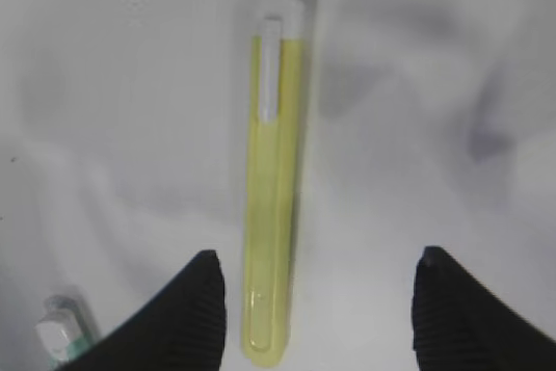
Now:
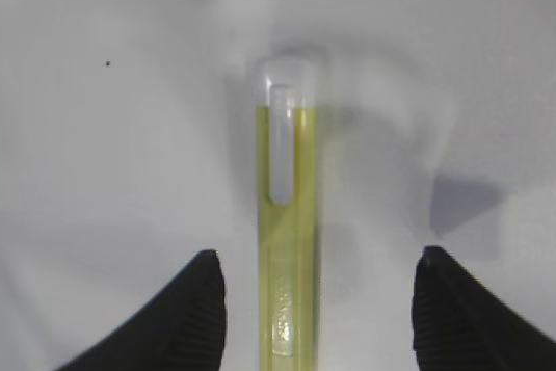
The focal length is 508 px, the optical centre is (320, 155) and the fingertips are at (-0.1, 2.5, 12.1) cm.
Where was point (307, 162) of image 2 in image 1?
[290, 88]
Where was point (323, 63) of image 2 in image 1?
out of view
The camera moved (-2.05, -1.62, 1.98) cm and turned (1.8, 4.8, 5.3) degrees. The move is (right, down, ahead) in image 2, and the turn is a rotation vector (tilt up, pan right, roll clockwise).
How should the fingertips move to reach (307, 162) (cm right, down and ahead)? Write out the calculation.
In image 1: (290, 88)
Lens distortion: small
Without the rotation = (290, 88) rotated by (-1.8, -4.8, -5.3) degrees = (242, 109)
Disparity in x = 242 − 307 = -65 px
Pixels from centre = 242 − 320 = -78 px
Depth = (focal length × move right − pixels from centre × move ahead) / disparity = (508 × (-2.05) − (-78) × 1.98) / (-65) = (-1041.4 − (-154.44)) / (-65) = -886.96 / (-65) = 13.6 cm
Right of the camera = (x − centre x) × depth / focal length = (307 − 320) × 13.6 / 508 = -0.3 cm
Down from the camera = (y − centre y) × depth / focal length = (162 − 155) × 13.6 / 508 = 0.2 cm
From the fingertips = (right, down, depth) − fingertips = (-0.3, 0.2, 13.6) − (-0.1, 2.5, 12.1) = (-0.2, -2.3, 1.5) cm
Between the fingers? no
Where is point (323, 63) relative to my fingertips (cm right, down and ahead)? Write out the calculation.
In image 1: out of view, so can't triangulate
Estimated depth ≈ 13.3 cm
Right of the camera = (x − centre x) × depth / focal length = (323 − 320) × 13.3 / 508 = 0.1 cm
Down from the camera = (y − centre y) × depth / focal length = (63 − 155) × 13.3 / 508 = -2.4 cm
From the fingertips = (right, down, depth) − fingertips = (0.1, -2.4, 13.3) − (-0.1, 2.5, 12.1) = (0.2, -4.9, 1.2) cm
Between the fingers? no
